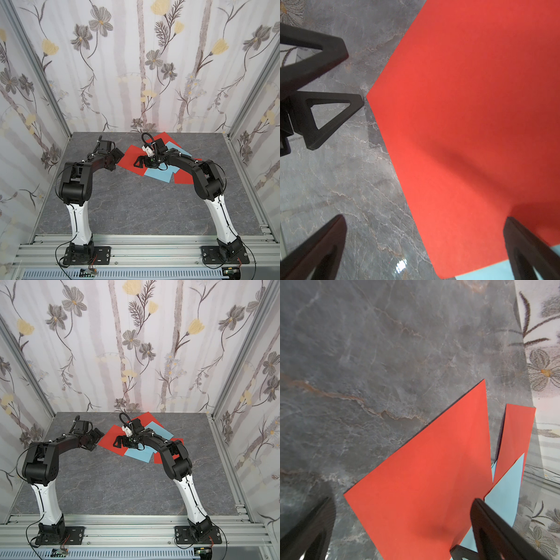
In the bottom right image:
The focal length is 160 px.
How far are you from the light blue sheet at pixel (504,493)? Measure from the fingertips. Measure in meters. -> about 0.314 m
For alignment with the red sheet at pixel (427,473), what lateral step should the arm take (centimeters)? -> right 2.6 cm
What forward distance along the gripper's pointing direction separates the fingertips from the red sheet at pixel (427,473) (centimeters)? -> about 5.0 cm
